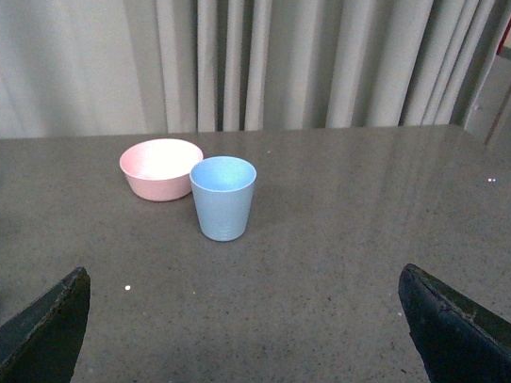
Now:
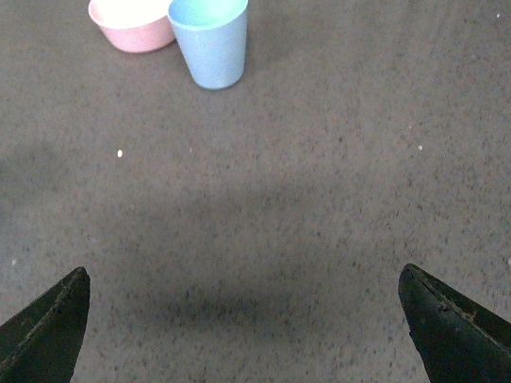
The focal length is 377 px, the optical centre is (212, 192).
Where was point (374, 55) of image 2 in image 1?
[356, 228]
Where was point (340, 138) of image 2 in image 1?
[329, 298]
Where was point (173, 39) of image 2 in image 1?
[187, 195]
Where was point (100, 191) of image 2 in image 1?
[104, 321]
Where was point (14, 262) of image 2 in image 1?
out of view
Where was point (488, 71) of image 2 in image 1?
[450, 253]
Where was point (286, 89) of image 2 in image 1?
[281, 249]
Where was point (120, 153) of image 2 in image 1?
[128, 288]
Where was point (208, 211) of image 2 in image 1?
[207, 353]
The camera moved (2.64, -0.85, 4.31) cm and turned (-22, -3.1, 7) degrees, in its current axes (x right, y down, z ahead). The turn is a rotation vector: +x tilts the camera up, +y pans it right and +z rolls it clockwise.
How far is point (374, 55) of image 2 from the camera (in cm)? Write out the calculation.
Same point in image 1: (356, 228)
Lens distortion: small
Corrected for the turn = (356, 228) rotated by (22, 3.1, -7) degrees = (382, 58)
Disparity in x = 382 - 374 = 8 px, too small to triangulate
Estimated depth ~ 39.8 cm
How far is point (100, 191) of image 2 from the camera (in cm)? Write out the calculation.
Same point in image 1: (104, 321)
Lens distortion: small
Corrected for the turn = (104, 321) rotated by (22, 3.1, -7) degrees = (138, 181)
Disparity in x = 138 - 100 = 38 px
Pixels from centre = 138 - 212 = -74 px
Depth = (focal length * move right - pixels from centre * move ahead) / disparity = (377 * 2.64 - (-74) * 4.31) / 38 = (995.28 - (-318.94)) / 38 = 1314.22 / 38 = 34.6 cm
